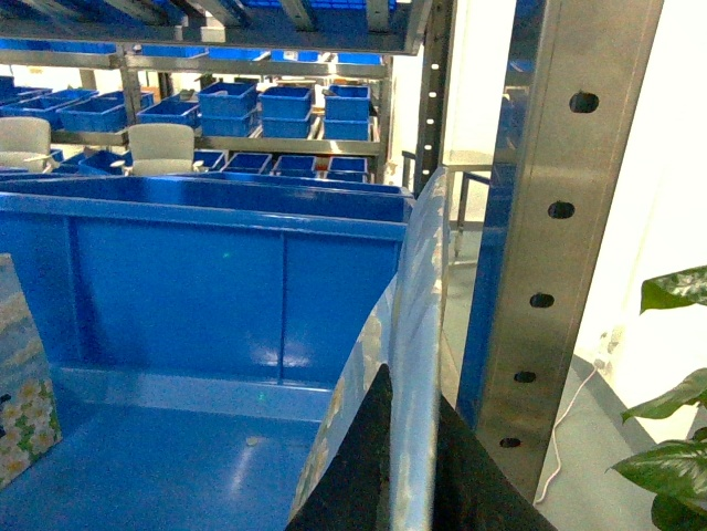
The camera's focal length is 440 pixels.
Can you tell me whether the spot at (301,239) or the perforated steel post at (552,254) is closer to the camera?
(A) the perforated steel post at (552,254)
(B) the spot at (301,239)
A
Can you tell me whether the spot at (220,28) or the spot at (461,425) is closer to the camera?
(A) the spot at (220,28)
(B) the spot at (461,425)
B
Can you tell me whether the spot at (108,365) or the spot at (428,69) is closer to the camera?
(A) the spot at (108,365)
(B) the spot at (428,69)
A
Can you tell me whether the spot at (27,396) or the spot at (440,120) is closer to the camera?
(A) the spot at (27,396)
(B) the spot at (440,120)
A
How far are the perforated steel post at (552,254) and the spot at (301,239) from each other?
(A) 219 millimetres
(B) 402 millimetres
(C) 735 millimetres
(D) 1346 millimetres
A
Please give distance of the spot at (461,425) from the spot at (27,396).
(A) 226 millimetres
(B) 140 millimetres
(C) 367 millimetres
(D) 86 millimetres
C
